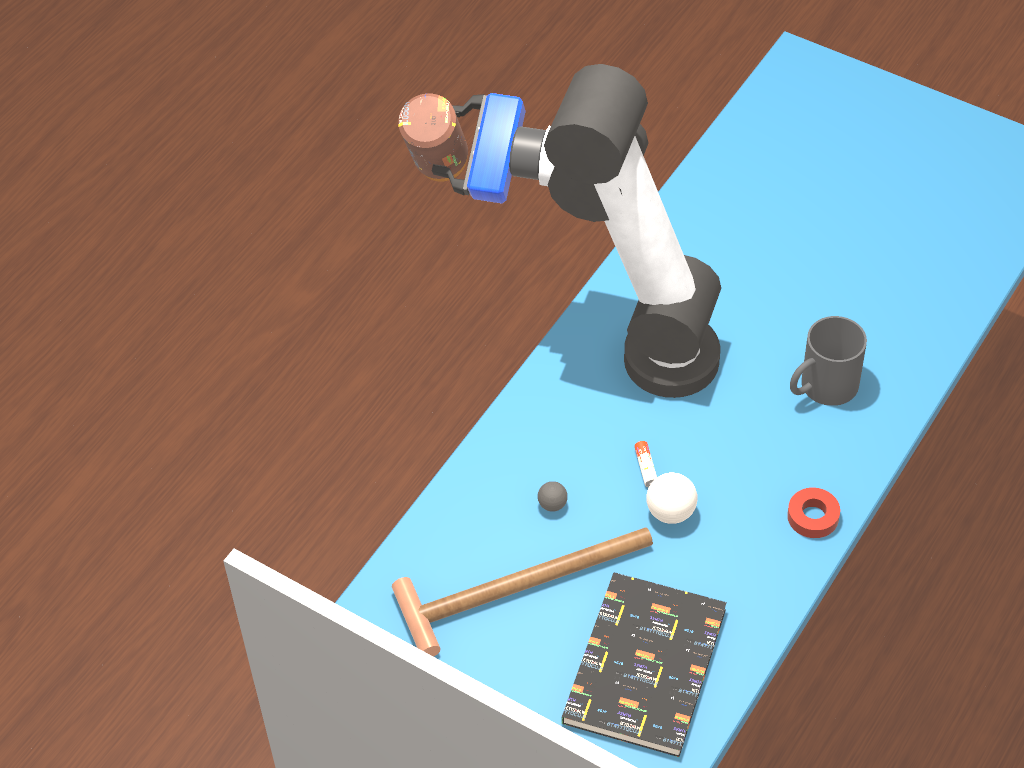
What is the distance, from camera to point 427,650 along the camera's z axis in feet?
8.527

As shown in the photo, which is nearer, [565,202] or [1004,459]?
[565,202]

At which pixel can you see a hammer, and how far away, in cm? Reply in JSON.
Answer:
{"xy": [505, 586], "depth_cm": 265.0}

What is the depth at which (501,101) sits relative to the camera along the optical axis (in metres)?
2.675

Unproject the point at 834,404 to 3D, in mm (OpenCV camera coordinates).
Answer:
(442, 28, 2839)

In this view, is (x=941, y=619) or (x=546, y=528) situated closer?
(x=546, y=528)

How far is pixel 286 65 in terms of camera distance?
14.612 feet

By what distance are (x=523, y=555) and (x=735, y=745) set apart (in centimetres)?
89.3

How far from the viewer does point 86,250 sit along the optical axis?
4144mm

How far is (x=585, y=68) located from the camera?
2.579 metres

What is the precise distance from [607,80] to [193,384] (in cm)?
159.8

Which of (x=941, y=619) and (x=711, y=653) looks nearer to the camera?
(x=711, y=653)

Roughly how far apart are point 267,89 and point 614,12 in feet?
2.547

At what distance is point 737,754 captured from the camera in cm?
342.4

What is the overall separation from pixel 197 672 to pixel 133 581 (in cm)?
22.7

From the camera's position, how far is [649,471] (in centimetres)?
276.0

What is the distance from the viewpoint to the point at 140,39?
4.516 metres

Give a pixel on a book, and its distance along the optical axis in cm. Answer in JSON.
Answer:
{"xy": [645, 664], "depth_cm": 258.1}

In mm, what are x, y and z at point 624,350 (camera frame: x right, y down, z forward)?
(156, -46, 2871)
